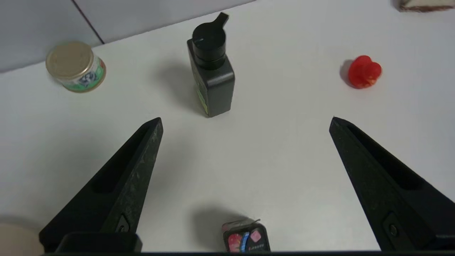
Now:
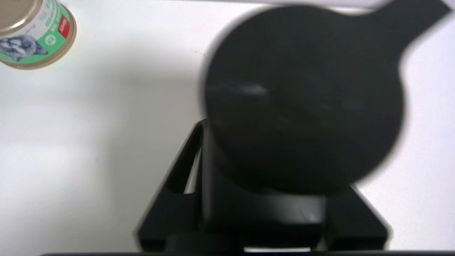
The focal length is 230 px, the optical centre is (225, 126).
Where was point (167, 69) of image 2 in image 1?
[159, 67]
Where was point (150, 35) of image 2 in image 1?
[142, 53]
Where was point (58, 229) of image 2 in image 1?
hidden
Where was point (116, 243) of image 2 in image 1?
[172, 149]
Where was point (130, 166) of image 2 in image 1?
[163, 116]
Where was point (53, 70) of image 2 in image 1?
[100, 88]
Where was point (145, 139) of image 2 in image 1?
[164, 102]
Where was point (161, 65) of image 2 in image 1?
[156, 66]
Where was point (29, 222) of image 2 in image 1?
hidden
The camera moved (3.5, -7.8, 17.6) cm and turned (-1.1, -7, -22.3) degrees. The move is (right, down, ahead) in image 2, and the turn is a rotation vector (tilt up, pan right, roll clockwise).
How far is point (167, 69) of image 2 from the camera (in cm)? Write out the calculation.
In image 1: (159, 67)
Lens distortion: small
With the camera's turn undone = (159, 67) rotated by (1.1, 7, 22.3) degrees = (215, 49)
Shift in x = 215 - 167 = 48 px
Pixels from centre = 215 - 225 = -10 px
Depth = (focal length × move right - pixels from centre × move ahead) / shift = (230 × 3.5 - (-10) × 17.6) / 48 = (805 - (-176)) / 48 = 981 / 48 = 20.4 cm
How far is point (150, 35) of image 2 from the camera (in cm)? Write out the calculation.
In image 1: (142, 53)
Lens distortion: small
With the camera's turn undone = (142, 53) rotated by (1.1, 7, 22.3) degrees = (205, 30)
Shift in x = 205 - 150 = 55 px
Pixels from centre = 205 - 225 = -20 px
Depth = (focal length × move right - pixels from centre × move ahead) / shift = (230 × 3.5 - (-20) × 17.6) / 55 = (805 - (-352)) / 55 = 1157 / 55 = 21.0 cm
